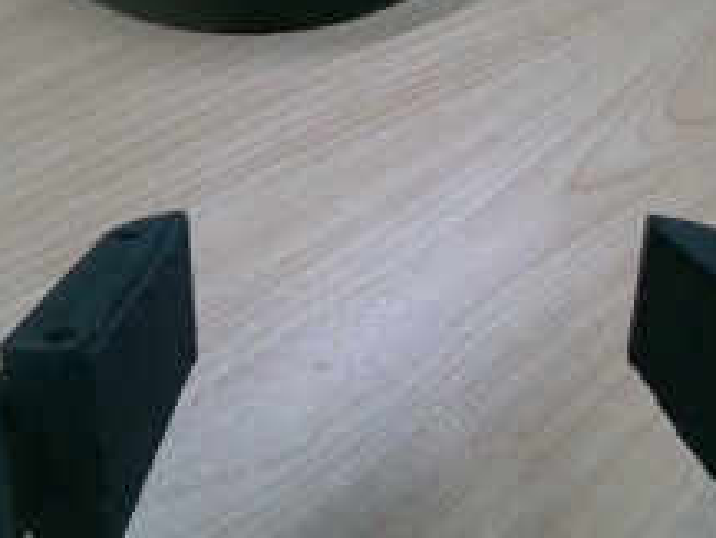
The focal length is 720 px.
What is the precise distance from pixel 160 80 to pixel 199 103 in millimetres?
16

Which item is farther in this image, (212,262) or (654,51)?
(654,51)

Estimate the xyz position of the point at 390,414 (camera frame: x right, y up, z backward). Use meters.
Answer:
(0.006, -0.029, -0.146)

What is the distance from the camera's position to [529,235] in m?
0.177

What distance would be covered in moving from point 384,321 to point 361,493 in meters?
0.038

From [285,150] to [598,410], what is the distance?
0.330 feet

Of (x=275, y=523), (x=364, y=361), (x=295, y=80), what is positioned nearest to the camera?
(x=275, y=523)

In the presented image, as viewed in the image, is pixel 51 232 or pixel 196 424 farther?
pixel 51 232

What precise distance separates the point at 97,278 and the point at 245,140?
4.57 inches

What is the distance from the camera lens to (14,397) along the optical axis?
0.226 ft

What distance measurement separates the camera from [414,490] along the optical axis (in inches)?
5.40

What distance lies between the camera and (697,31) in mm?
237

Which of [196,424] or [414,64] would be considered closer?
[196,424]

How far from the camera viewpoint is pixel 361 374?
151mm

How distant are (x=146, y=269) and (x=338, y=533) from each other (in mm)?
70

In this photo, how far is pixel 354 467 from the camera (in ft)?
0.457

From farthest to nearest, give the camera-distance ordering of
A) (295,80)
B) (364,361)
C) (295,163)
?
(295,80) → (295,163) → (364,361)

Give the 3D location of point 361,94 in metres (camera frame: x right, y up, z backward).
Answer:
(0.001, 0.051, -0.206)

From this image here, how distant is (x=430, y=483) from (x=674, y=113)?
0.137 metres

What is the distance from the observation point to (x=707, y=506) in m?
0.138

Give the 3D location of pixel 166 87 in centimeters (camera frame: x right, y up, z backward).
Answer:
(-5.5, 5.2, -20.3)

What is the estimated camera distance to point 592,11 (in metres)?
0.241

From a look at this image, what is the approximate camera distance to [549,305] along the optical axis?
164 mm
